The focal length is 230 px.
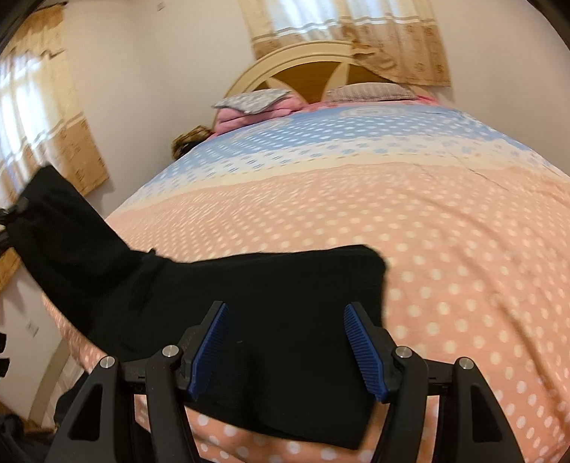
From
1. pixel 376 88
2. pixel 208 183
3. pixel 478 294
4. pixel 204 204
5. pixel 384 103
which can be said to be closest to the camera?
pixel 478 294

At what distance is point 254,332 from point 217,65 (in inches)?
85.10

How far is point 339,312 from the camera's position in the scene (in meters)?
0.135

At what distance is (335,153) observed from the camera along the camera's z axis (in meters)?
0.476

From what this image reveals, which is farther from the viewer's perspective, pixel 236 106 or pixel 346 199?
pixel 236 106

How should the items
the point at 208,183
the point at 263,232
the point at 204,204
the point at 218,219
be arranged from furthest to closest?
the point at 208,183 → the point at 204,204 → the point at 218,219 → the point at 263,232

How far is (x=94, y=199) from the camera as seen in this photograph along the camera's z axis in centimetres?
123.9

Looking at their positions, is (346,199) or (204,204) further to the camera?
(204,204)

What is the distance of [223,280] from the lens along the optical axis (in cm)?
19.1

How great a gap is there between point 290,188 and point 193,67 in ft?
6.825

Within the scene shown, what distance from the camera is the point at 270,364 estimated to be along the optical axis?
4.93 inches

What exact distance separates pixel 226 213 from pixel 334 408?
318 millimetres

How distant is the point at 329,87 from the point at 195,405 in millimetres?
1880

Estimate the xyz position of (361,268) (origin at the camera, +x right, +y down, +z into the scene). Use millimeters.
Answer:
(53, 25, 153)

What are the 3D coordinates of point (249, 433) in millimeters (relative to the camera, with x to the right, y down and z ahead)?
(-24, 135, 108)

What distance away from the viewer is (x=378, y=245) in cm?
19.5

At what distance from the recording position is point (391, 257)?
18.0cm

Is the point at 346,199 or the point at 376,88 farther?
the point at 376,88

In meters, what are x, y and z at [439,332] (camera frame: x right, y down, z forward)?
(0.106, 0.067, 0.120)

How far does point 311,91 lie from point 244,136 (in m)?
0.934

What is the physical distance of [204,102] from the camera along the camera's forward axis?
178.3cm

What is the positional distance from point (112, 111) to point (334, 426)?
2194mm

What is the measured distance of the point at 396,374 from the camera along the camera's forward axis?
5.8 centimetres
